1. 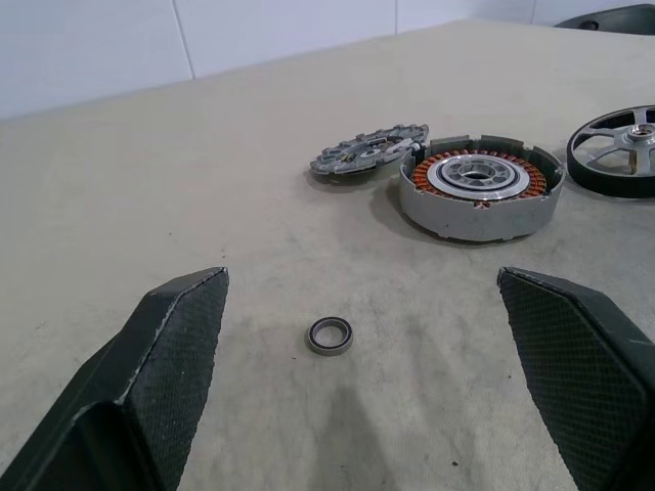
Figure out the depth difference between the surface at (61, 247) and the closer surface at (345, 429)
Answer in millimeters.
~116 mm

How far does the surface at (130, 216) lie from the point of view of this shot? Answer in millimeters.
~289 mm

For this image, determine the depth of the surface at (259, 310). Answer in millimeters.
~203 mm

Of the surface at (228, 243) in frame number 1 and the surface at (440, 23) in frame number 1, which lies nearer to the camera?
The surface at (228, 243) in frame number 1

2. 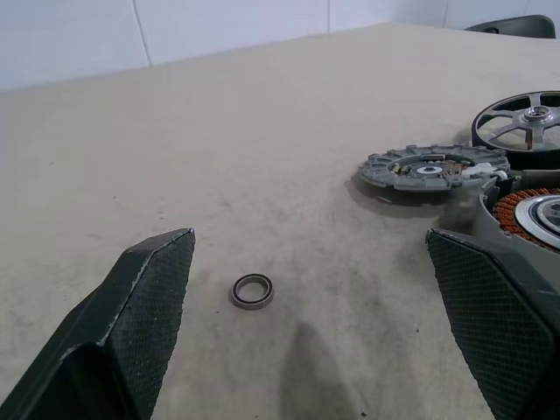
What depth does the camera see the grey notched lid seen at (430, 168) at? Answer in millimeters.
~219 mm

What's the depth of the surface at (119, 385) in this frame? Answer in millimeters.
~60 mm

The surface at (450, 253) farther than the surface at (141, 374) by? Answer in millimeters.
~23 mm

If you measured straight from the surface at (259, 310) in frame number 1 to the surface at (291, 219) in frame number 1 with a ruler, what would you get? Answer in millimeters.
~84 mm

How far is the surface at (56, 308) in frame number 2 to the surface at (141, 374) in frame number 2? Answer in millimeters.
~132 mm

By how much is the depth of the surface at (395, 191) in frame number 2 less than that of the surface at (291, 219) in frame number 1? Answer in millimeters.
37 mm

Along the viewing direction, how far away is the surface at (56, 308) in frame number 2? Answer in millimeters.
~169 mm

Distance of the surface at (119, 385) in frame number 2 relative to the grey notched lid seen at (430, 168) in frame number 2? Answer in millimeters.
~209 mm

